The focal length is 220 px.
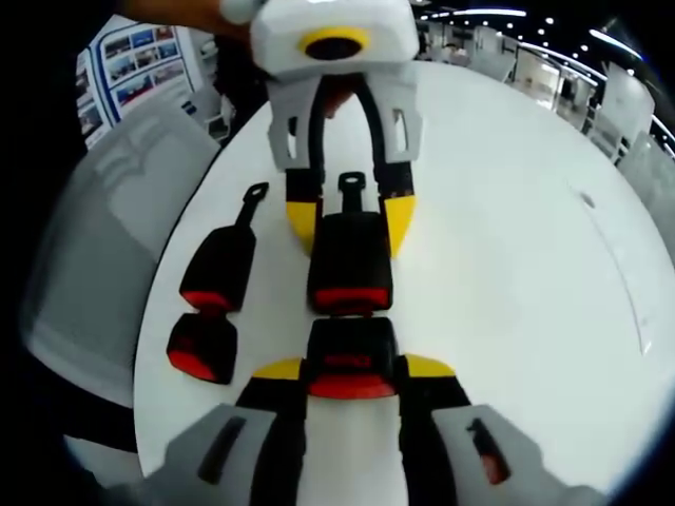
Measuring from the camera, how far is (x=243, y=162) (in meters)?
0.289

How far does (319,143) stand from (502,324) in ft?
0.580

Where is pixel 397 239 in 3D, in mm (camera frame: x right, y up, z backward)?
(34, 13, -147)

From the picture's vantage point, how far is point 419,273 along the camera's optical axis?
157 mm

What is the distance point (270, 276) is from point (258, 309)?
0.028m

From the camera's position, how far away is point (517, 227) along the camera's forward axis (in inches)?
6.69

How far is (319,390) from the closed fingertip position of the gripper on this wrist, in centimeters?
3.1

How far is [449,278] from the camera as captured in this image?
0.151 m

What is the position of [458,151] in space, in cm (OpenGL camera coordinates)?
(15.2, 14.5, -24.9)

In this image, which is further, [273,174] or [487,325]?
[273,174]

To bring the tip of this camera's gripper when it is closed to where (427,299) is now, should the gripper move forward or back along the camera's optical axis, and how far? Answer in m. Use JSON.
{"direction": "forward", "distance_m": 0.019}

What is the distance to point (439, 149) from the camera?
25.2 cm

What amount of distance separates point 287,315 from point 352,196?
0.398 feet

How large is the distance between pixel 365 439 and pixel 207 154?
45.1 cm

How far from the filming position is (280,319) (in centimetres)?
14.9

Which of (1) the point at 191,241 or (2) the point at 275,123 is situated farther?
(1) the point at 191,241

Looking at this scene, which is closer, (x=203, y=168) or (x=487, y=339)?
(x=487, y=339)

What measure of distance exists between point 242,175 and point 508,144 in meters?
0.424

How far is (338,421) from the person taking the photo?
107 millimetres

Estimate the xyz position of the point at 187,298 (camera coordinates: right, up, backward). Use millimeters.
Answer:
(-121, -31, -137)

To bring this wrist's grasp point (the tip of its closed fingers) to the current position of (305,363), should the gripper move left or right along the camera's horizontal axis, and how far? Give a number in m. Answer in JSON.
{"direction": "left", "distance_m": 0.025}

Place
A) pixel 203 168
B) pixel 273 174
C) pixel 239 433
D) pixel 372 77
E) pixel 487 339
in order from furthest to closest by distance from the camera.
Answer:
pixel 203 168, pixel 273 174, pixel 487 339, pixel 372 77, pixel 239 433

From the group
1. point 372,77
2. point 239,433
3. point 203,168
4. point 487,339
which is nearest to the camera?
point 239,433

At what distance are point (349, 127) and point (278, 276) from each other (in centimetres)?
27.2

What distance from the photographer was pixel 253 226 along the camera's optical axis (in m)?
0.204

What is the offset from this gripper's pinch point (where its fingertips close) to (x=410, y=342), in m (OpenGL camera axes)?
(0.037, 0.009, -0.005)

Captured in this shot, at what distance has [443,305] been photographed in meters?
0.141
